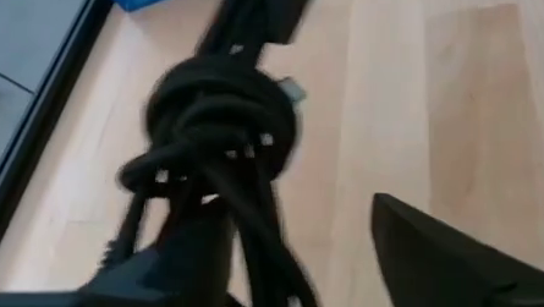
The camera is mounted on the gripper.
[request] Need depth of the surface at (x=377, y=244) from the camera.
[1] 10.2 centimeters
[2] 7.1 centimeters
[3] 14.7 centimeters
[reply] 1
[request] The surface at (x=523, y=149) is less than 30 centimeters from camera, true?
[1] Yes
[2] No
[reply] 1
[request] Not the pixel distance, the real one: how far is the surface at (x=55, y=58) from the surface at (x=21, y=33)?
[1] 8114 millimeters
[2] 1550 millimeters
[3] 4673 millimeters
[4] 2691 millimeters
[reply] 4
